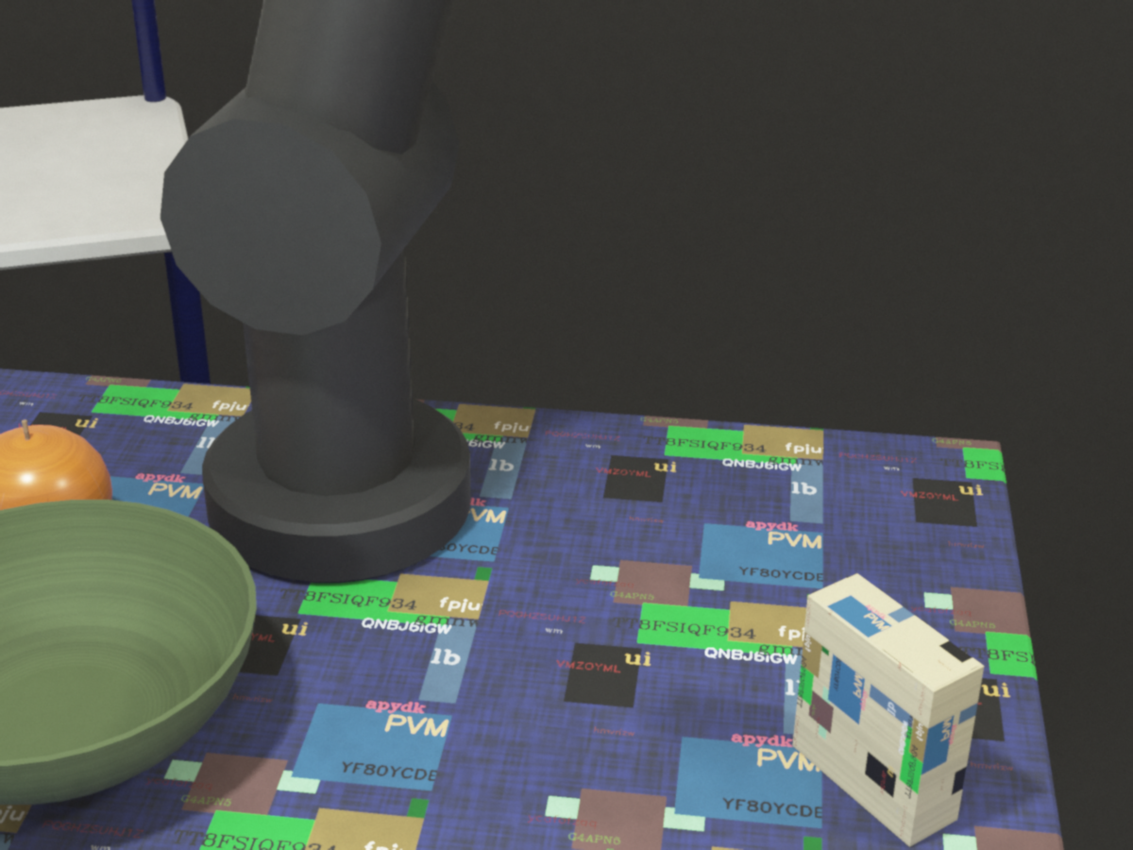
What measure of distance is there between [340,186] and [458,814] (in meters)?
0.266

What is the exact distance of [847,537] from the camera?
879 millimetres

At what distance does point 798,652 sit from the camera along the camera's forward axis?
80.2 centimetres

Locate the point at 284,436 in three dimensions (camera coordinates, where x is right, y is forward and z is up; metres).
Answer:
(-0.135, 0.834, -0.006)

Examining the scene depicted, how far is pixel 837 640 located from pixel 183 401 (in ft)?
1.470

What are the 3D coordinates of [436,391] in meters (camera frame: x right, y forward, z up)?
(-0.189, 2.526, 0.049)

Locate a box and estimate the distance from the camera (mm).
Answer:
[886, 707], 683 mm

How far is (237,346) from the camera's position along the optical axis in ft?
8.644

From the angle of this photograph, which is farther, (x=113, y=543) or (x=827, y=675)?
(x=113, y=543)

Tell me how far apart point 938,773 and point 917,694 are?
4.3 cm

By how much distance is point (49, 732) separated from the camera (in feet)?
2.450

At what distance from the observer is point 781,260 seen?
9.497ft

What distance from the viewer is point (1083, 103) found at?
3.502 metres

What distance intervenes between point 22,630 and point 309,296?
204 millimetres

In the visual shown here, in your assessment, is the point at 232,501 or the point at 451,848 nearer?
the point at 451,848

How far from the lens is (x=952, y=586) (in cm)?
84.5

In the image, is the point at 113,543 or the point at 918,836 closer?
the point at 918,836

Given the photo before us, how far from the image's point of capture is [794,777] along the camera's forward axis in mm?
732
